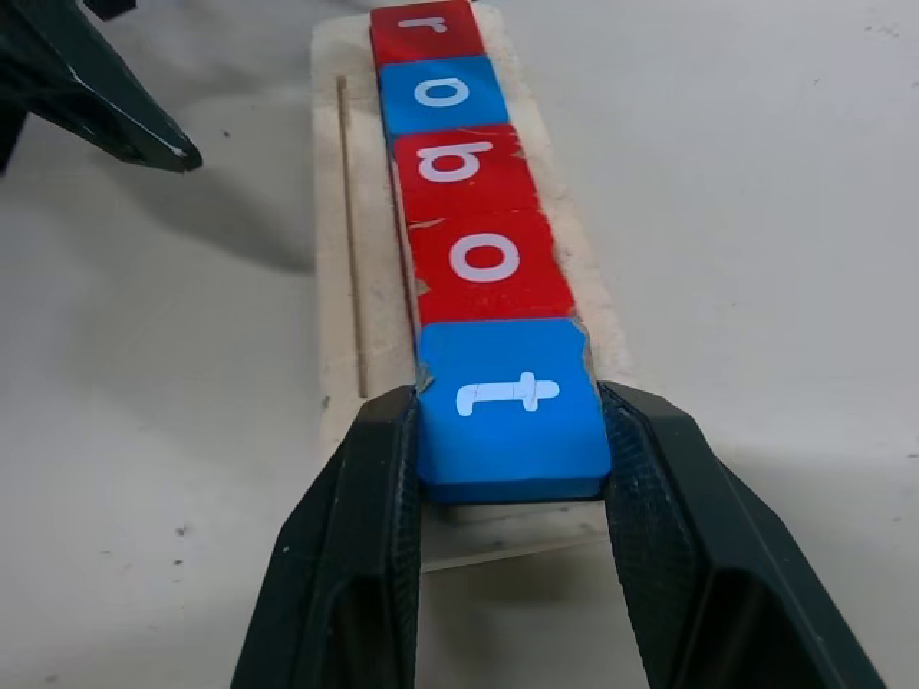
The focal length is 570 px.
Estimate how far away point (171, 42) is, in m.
0.180
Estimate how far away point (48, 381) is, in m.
0.115
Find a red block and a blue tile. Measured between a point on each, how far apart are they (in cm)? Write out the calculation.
Red block: pixel (432, 29), depth ≈ 16.5 cm
Blue tile: pixel (511, 412), depth ≈ 8.9 cm
Difference in the image plane ≈ 10.4 cm
Depth difference = 16.5 − 8.9 = 7.6 cm
Distance = √(difference in the image plane² + depth difference²) = √(10.4² + 7.6²) = 12.9 cm
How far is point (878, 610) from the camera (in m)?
0.090
